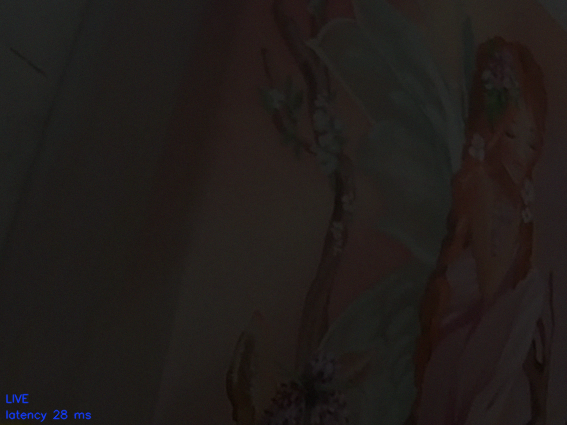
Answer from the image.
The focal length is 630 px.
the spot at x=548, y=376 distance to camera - 149 mm
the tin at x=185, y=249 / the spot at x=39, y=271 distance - 56 mm
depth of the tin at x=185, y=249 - 86 mm
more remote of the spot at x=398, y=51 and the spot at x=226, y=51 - the spot at x=398, y=51
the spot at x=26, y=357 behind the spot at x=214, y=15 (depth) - 21 mm
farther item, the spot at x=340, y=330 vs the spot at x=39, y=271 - the spot at x=39, y=271
